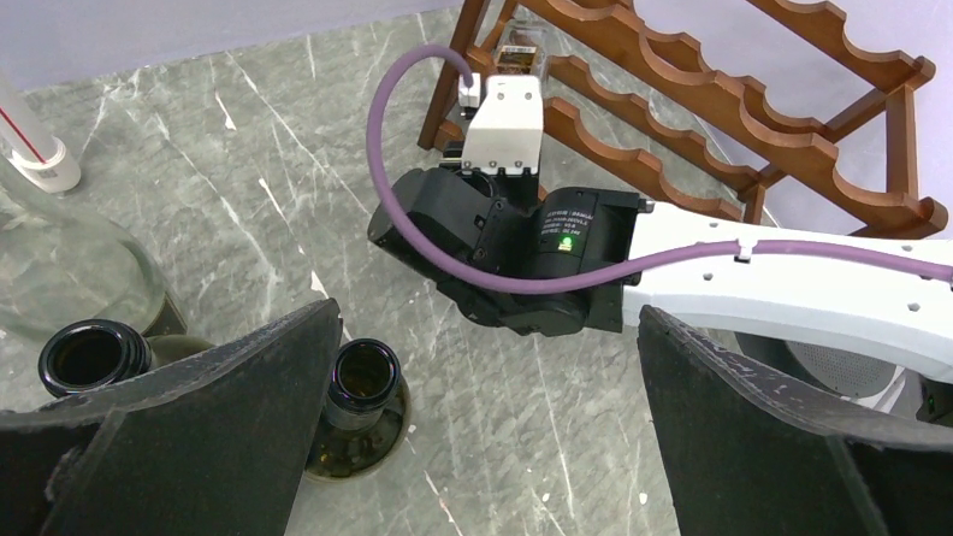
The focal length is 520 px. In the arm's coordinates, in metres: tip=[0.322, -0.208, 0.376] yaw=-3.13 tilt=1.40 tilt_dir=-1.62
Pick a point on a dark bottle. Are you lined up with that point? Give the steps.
Dark bottle: at (96, 353)
Spot straight below the gripper: (395, 420)
Error right in the picture ≈ -0.117 m
Error up in the picture ≈ -0.004 m
Picture right, in the arm's axes = (cos(yaw), sin(yaw)) = (cos(-3.13), sin(-3.13)) = (-1.000, -0.012)
Picture up, in the arm's axes = (-sin(yaw), cos(yaw)) = (0.012, -1.000)
Move = error right * picture right + error up * picture up = -0.117 * (-1.000, -0.012) + (-0.004) * (0.012, -1.000) = (0.117, 0.005) m
New position = tip + move = (0.322, -0.208) + (0.117, 0.005) = (0.439, -0.203) m
Length of the move = sqrt(0.117^2 + 0.005^2) = 0.117 m
Lined up (within 0.02 m)? 0.117 >= 0.02, so no
